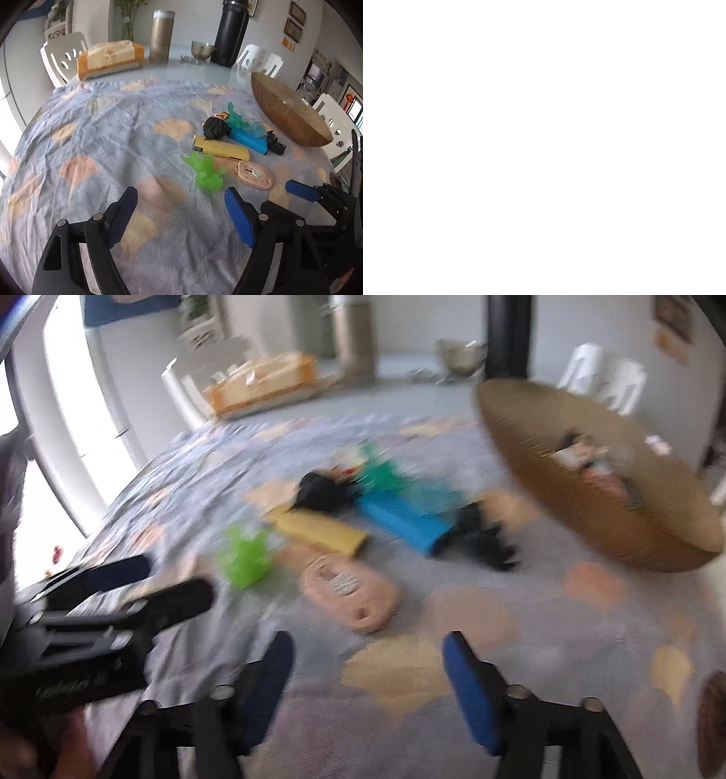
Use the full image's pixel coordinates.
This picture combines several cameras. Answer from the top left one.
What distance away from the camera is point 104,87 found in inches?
9.79

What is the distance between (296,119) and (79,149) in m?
0.330

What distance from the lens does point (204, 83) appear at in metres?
0.327

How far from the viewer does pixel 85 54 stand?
0.250m

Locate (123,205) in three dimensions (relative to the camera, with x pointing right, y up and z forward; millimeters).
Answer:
(-37, -36, 81)

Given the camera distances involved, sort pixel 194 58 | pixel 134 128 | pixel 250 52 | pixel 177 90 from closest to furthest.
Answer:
1. pixel 134 128
2. pixel 177 90
3. pixel 194 58
4. pixel 250 52

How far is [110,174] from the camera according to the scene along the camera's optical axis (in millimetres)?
135

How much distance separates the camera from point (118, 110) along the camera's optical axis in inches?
7.97

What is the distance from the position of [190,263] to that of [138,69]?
1.431ft

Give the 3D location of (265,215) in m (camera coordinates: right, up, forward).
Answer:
(0.051, -0.038, 0.066)

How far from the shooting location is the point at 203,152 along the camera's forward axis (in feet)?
0.561

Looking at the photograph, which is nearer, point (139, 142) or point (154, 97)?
point (139, 142)

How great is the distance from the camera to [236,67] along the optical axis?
1.937 ft

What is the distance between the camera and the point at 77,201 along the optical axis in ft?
0.350

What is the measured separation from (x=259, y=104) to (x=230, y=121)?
122mm

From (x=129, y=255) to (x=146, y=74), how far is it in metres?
0.368

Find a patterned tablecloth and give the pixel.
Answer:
(95,140)

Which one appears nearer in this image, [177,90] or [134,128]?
[134,128]
